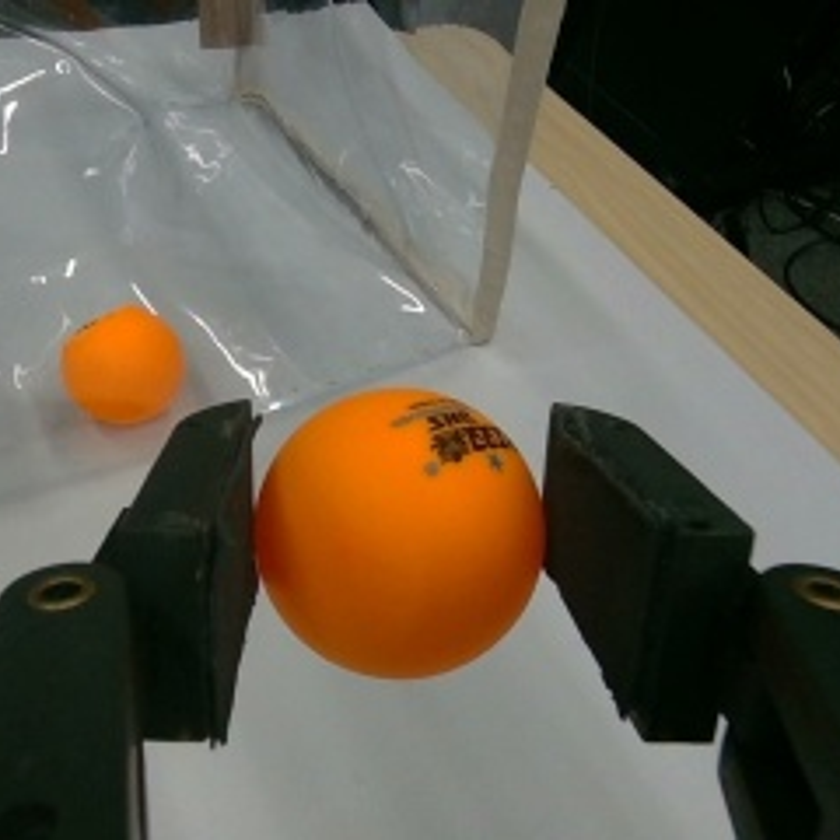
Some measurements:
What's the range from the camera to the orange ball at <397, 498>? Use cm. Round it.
8 centimetres.
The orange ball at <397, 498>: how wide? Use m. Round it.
0.03 metres.
